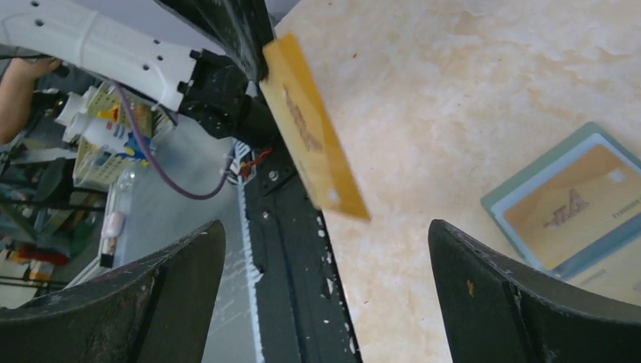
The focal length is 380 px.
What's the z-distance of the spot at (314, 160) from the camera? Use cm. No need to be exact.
16 cm.
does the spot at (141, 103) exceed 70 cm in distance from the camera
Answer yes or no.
Yes.
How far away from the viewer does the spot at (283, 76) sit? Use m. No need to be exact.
0.16 m.
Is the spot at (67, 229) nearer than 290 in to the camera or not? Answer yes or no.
Yes.
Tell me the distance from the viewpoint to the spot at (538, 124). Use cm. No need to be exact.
31 cm.
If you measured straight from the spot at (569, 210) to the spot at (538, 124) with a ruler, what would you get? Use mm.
84 mm.
